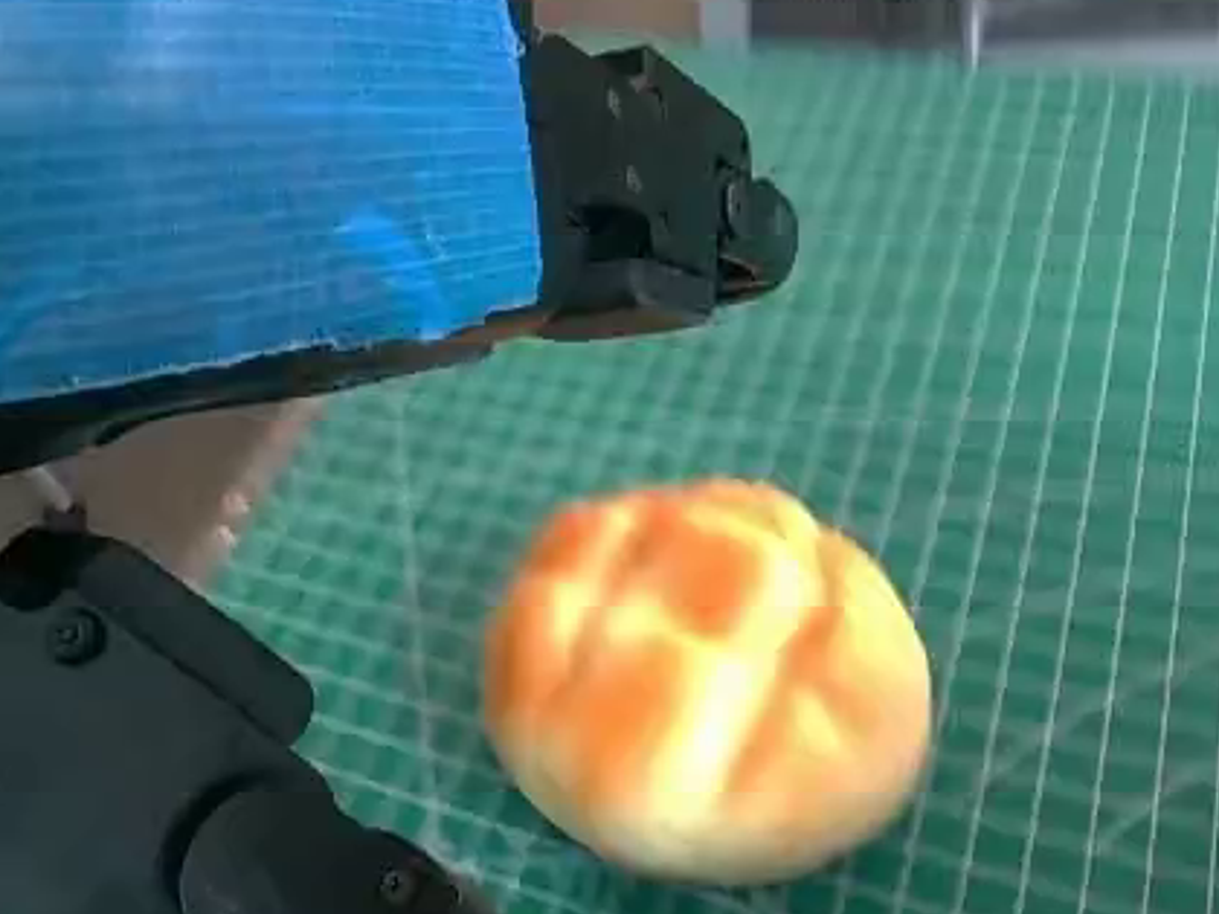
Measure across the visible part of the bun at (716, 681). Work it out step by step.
Physical size ≈ 7.4 cm
Edge pixels: (483, 681), (930, 681)
Apparent size = 930 − 483 = 447 px
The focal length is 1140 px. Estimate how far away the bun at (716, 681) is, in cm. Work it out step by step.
Distance from the camera = focal length × physical size / apparent size = 1140 × 7.4 / 447 = 18.9 cm
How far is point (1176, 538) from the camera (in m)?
0.237
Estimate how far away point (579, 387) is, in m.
0.291
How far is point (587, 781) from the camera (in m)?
0.177
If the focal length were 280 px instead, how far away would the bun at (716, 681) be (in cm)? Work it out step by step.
Distance from the camera = focal length × physical size / apparent size = 280 × 7.4 / 447 = 4.6 cm
